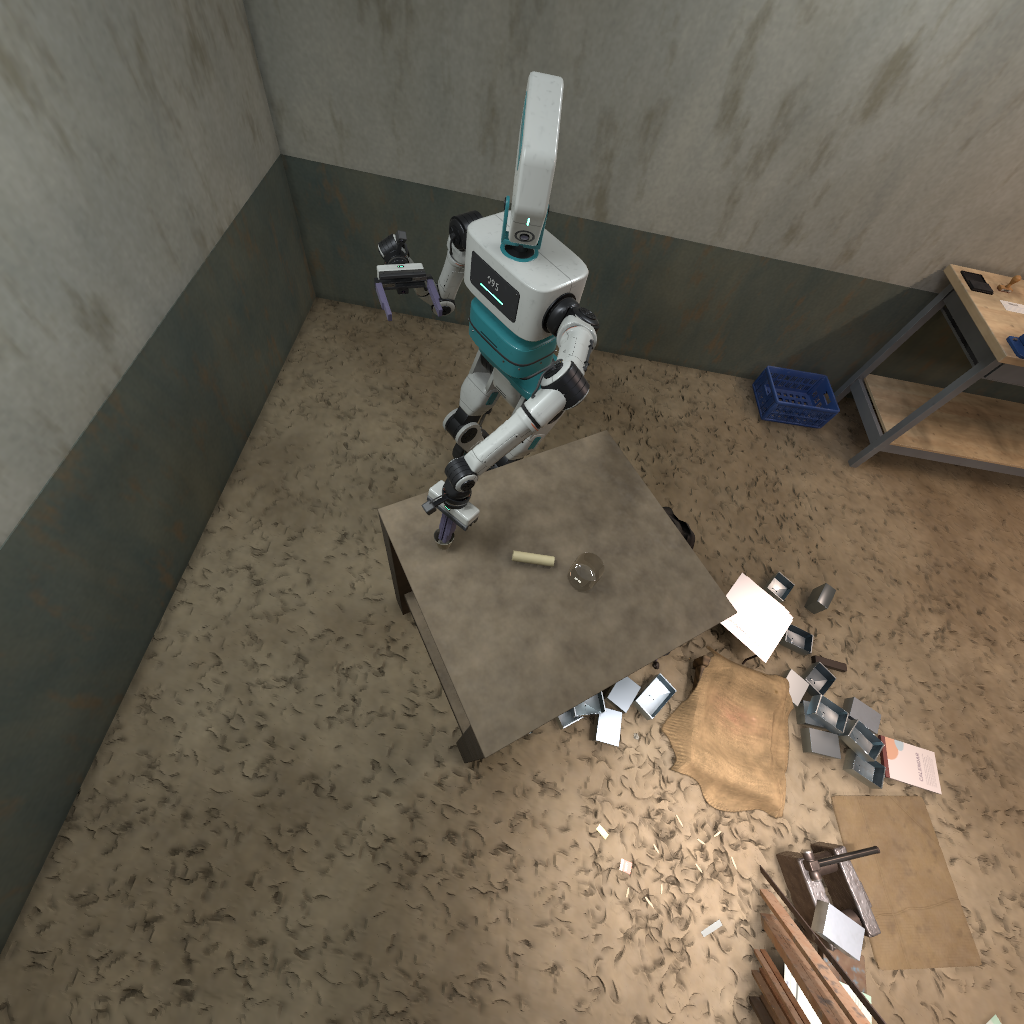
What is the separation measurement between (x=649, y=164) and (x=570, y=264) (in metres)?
1.29

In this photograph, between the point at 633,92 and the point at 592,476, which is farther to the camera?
the point at 633,92

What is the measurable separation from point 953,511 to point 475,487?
300.6 cm

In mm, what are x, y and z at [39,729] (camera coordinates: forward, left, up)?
(1346, 1362, -627)

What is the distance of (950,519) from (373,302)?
360.8cm

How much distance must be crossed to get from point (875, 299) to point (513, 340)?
2320mm

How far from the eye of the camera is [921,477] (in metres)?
2.83

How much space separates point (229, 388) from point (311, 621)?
108.0 cm

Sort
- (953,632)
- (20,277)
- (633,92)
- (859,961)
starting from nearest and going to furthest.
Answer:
(20,277)
(859,961)
(633,92)
(953,632)

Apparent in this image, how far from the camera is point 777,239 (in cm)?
227.7

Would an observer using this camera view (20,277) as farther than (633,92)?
No

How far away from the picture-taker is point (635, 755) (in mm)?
1843

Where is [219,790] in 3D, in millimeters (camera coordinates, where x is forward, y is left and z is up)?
(1589, 996, -948)

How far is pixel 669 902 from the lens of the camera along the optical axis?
1629 millimetres

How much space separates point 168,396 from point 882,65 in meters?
2.87

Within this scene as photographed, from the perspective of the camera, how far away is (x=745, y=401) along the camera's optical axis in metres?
2.93

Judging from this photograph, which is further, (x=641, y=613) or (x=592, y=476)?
(x=592, y=476)

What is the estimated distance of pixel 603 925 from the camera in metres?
1.57

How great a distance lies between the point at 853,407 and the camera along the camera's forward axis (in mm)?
3050

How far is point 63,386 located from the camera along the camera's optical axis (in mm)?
1256

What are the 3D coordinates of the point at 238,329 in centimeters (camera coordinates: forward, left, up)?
(203.9, 119.4, 79.7)

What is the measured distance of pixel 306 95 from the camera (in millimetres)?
1962

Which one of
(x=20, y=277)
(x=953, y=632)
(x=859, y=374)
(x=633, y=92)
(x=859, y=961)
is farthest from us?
(x=859, y=374)
